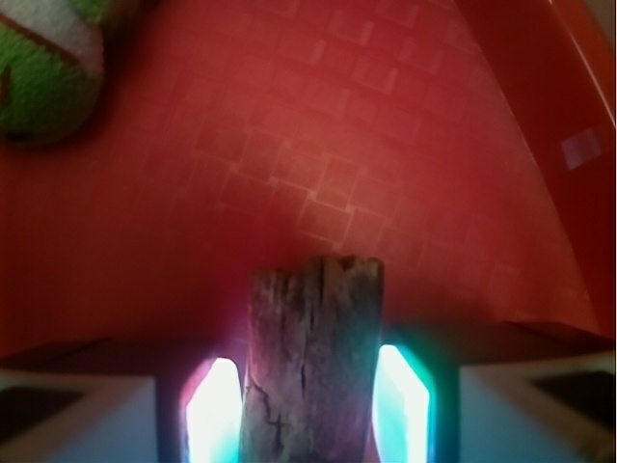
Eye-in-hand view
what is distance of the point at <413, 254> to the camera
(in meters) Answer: The depth is 0.057 m.
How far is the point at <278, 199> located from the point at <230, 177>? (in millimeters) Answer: About 9 mm, straight-line.
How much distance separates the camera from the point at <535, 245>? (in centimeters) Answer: Estimated at 5.8 cm.
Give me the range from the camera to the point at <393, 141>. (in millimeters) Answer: About 56 mm from the camera.
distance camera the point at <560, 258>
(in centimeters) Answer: Depth: 5.8 cm.
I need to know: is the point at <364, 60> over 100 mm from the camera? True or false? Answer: False
